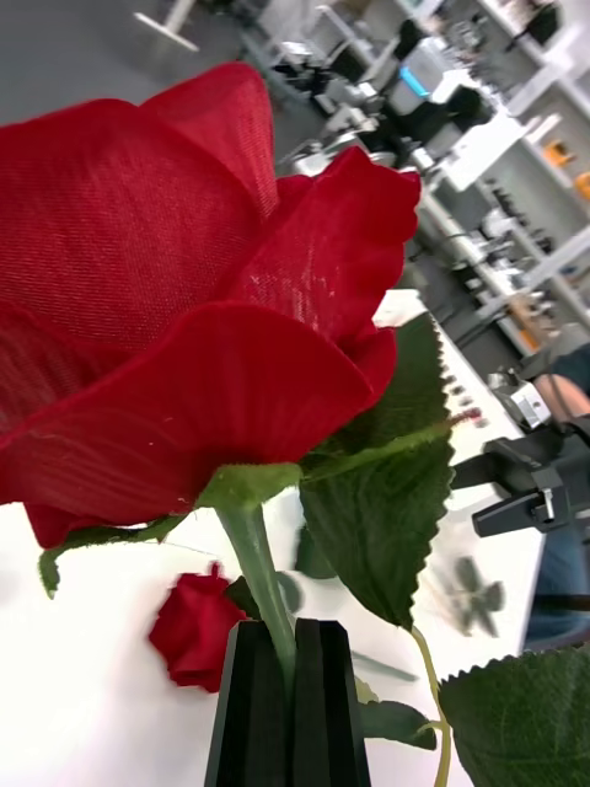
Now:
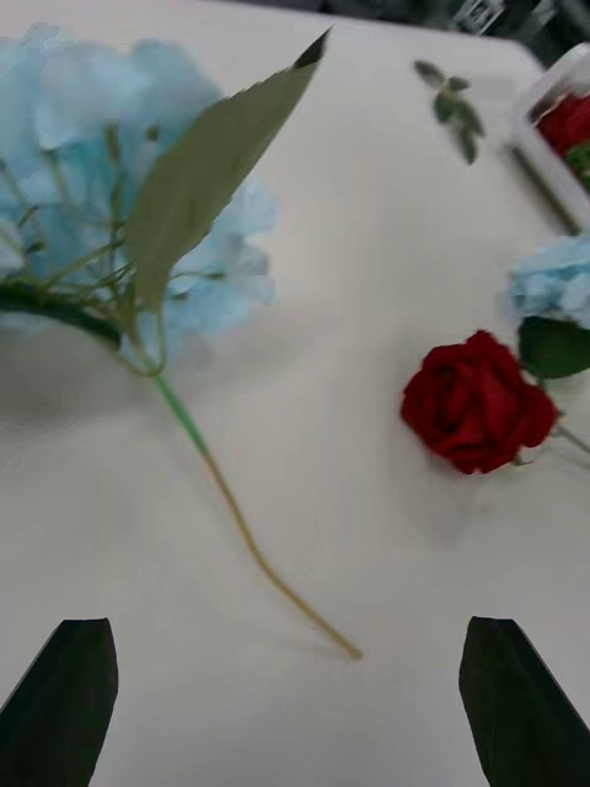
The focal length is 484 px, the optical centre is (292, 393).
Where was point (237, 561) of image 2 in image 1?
out of view
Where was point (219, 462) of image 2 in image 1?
out of view
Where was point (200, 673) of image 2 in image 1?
out of view
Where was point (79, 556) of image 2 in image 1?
out of view
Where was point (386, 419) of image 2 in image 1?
[131, 642]
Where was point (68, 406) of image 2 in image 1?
out of view
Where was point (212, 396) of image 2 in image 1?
out of view
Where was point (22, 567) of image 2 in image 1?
out of view
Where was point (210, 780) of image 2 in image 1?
out of view
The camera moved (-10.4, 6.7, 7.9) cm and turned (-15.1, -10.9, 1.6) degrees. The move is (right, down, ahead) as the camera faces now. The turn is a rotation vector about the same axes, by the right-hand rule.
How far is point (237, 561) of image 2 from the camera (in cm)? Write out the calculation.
Same point in image 1: out of view, so can't triangulate
Depth ~ 23.3 cm
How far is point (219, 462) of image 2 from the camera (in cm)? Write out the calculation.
Same point in image 1: out of view, so can't triangulate
Depth ~ 24.9 cm
